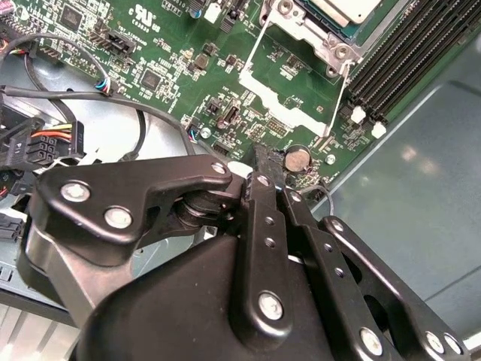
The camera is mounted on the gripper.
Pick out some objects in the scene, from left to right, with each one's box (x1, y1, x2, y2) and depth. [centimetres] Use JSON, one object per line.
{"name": "black cable", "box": [0, 33, 110, 123], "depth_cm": 18.2}
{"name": "black cable connector", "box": [0, 132, 57, 171], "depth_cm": 13.8}
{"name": "green motherboard", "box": [3, 0, 479, 188], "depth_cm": 19.7}
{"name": "black cable", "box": [24, 54, 77, 124], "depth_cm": 19.7}
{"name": "black cable", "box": [119, 110, 147, 161], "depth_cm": 24.2}
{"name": "black cable connector", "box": [119, 152, 139, 162], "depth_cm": 24.3}
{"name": "black cable", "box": [298, 185, 334, 216], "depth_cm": 24.3}
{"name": "black memory slot", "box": [349, 1, 433, 93], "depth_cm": 18.9}
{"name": "black memory slot", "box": [358, 0, 458, 104], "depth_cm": 19.3}
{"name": "black memory slot", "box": [365, 2, 473, 109], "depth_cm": 18.5}
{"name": "black memory slot", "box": [379, 6, 481, 114], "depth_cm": 18.6}

